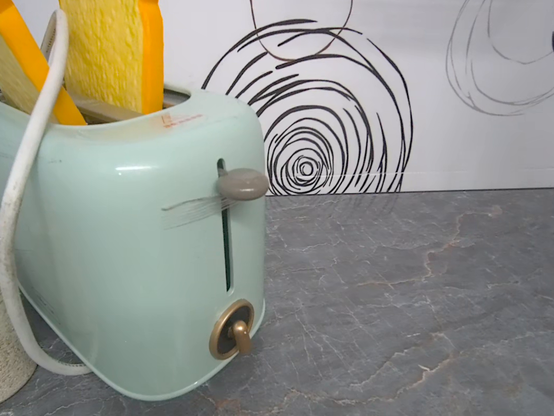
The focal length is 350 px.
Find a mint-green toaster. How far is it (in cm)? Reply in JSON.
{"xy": [141, 260], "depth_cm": 17.7}
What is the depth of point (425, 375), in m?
0.256
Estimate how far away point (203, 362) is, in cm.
22.2
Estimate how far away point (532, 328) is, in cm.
29.0
